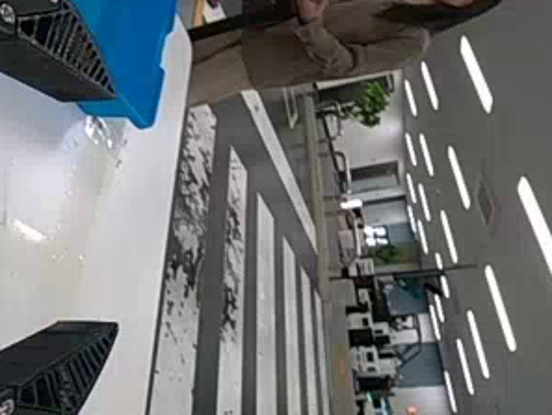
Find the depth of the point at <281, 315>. 4.09 meters
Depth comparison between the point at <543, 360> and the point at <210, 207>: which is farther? The point at <543, 360>
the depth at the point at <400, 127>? 8.52 meters
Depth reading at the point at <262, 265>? 3.75 meters
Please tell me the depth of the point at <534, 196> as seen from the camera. 4.23 meters
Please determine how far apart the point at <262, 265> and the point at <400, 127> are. 5.93 meters
